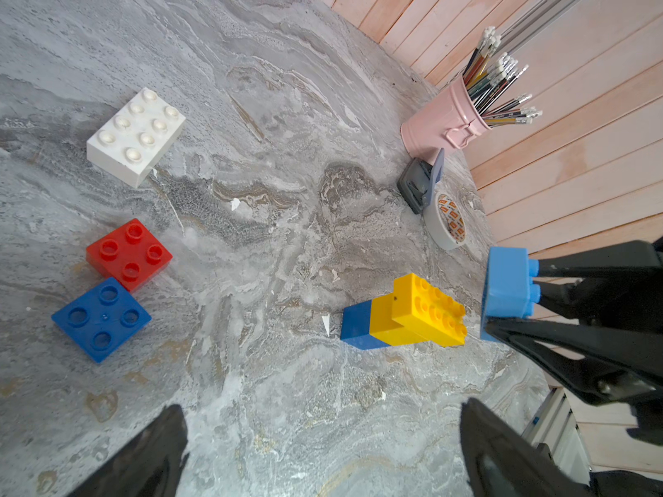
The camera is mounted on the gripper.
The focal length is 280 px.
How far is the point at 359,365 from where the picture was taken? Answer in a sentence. The point at 359,365 has a depth from the camera of 269 mm.
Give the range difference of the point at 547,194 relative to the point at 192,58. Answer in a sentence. The depth of the point at 547,194 exceeds that of the point at 192,58 by 362 mm.
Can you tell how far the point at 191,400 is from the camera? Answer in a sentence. The range from the camera to the point at 191,400 is 173 mm.
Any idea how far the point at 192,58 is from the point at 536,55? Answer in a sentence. The distance separating the point at 192,58 and the point at 536,55 is roughly 711 mm.
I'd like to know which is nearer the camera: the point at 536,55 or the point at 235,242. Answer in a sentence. Of the two, the point at 536,55 and the point at 235,242, the one nearest the camera is the point at 235,242.
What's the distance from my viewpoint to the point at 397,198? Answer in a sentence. The range from the camera to the point at 397,198 is 414 mm.
